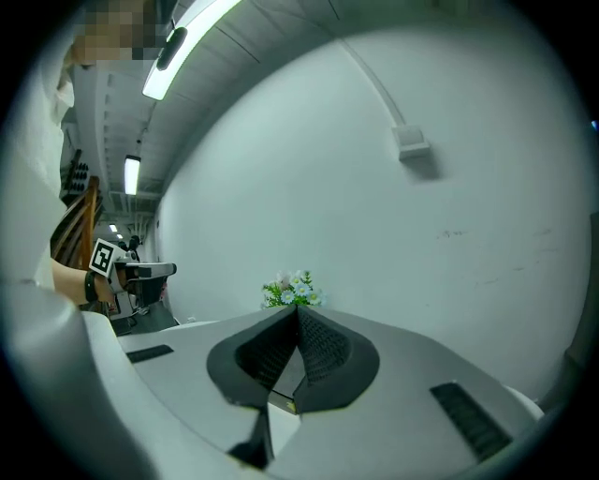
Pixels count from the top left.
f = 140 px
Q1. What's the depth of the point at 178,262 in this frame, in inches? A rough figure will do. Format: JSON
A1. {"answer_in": 51}

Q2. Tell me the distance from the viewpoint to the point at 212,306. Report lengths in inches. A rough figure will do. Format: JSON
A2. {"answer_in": 34}

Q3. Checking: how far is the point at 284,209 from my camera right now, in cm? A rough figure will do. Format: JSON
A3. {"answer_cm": 53}

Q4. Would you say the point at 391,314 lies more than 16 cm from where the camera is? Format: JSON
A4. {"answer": true}

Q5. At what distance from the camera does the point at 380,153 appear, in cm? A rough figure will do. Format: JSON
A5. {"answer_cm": 35}

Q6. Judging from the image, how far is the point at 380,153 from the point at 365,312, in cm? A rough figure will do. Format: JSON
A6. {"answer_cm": 49}

